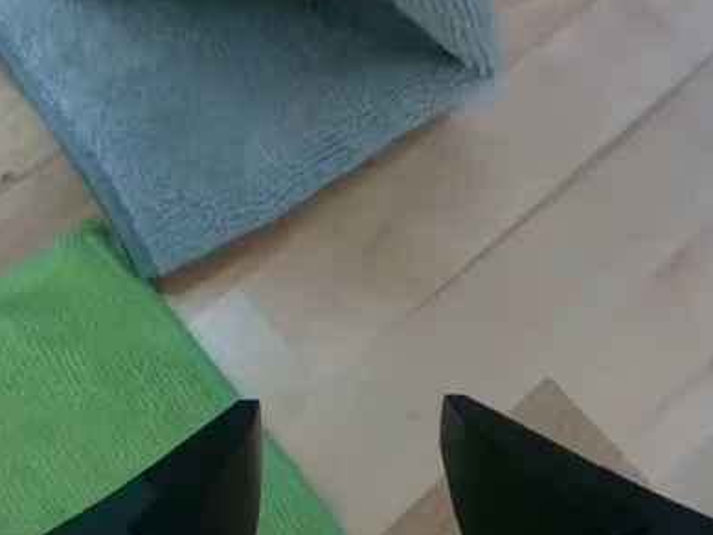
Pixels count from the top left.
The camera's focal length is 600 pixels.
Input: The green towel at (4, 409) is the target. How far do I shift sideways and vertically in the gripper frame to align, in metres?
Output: 0.097 metres left / 0.030 metres down
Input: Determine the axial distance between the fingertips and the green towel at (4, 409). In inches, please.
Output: 2.4 inches
